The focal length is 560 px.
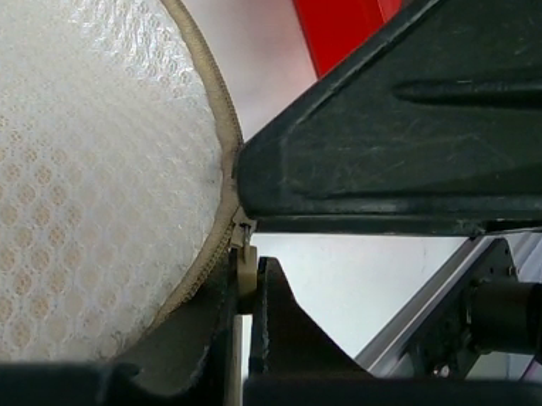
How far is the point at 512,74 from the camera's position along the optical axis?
4.25 inches

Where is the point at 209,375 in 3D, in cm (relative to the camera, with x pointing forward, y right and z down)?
(7.3, -0.8, 2.3)

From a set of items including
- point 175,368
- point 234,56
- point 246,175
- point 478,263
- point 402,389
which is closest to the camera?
point 402,389

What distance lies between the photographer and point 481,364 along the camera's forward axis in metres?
0.508

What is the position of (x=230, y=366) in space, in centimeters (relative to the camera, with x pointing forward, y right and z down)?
(7.7, -0.6, 2.3)

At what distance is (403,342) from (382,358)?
0.088 feet

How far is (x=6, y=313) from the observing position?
4.20 inches

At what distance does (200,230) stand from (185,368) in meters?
0.045

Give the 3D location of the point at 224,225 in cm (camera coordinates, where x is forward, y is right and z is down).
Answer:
(11.9, -1.0, 0.5)

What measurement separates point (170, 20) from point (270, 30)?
0.823ft

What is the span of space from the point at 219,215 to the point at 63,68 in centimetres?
4.7

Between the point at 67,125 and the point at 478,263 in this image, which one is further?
the point at 478,263

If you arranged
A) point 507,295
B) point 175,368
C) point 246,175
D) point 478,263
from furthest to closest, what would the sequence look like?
point 478,263
point 507,295
point 246,175
point 175,368

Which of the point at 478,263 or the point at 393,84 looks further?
the point at 478,263

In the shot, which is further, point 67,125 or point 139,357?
point 67,125

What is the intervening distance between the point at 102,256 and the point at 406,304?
381mm

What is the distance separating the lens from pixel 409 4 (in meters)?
0.106

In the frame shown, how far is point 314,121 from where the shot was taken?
10.2 centimetres

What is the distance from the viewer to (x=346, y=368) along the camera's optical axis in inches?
3.08

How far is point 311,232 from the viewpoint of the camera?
0.111 metres

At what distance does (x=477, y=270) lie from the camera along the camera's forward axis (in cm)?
51.9

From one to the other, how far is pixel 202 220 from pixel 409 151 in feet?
0.148

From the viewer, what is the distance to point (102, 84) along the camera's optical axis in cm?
12.3
